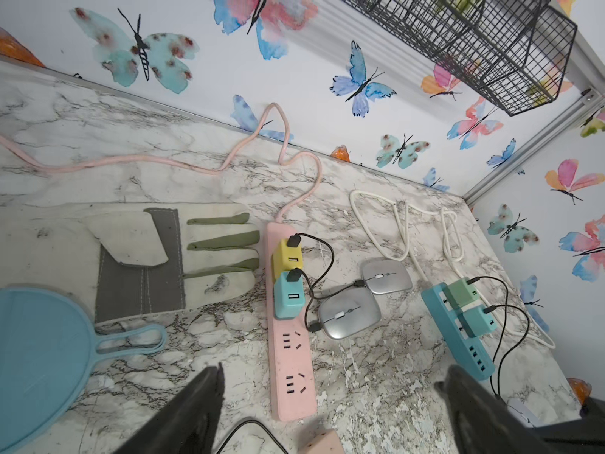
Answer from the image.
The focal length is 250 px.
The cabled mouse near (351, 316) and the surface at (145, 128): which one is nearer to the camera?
Closer: the cabled mouse near (351, 316)
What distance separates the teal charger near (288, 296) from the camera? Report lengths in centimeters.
Maybe 27.8 centimeters.
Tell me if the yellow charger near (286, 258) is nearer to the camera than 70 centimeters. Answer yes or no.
Yes.
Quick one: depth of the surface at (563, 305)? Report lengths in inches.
Approximately 23.1 inches.
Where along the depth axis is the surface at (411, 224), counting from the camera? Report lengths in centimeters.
Maybe 58.1 centimeters.
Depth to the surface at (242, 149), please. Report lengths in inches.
Maybe 18.9 inches.
